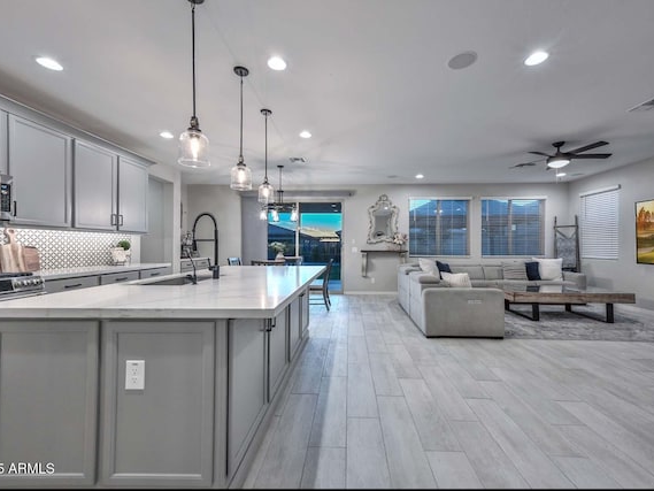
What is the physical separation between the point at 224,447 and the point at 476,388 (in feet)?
6.40

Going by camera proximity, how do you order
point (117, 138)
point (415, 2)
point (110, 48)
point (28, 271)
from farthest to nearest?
point (117, 138), point (28, 271), point (110, 48), point (415, 2)

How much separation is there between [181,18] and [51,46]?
1.16 m

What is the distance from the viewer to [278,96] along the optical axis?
3.03m

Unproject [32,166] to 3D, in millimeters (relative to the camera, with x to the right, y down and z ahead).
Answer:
(-2796, -755, 3045)

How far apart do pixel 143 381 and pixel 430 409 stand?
180cm

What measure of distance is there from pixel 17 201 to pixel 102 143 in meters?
1.20

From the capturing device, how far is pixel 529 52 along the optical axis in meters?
2.30

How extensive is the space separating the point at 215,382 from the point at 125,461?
0.55 metres

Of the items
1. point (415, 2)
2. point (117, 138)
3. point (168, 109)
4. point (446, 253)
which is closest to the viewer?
point (415, 2)

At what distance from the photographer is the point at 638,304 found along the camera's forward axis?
139 centimetres

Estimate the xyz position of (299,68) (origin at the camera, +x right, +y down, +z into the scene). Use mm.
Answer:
(-227, -1484, 2588)

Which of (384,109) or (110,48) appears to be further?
(384,109)

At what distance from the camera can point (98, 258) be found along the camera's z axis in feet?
14.0

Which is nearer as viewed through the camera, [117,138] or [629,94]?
[629,94]

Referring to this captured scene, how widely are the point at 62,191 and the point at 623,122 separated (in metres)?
5.66

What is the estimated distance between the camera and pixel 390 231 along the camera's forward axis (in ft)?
23.1

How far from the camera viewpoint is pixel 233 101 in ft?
10.4

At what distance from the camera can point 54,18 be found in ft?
7.06

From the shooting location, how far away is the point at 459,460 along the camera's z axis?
1508 mm

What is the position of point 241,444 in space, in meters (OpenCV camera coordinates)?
(-0.44, 1.04, 1.62)

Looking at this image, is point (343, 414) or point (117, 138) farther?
point (117, 138)

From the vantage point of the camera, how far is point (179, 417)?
1449mm
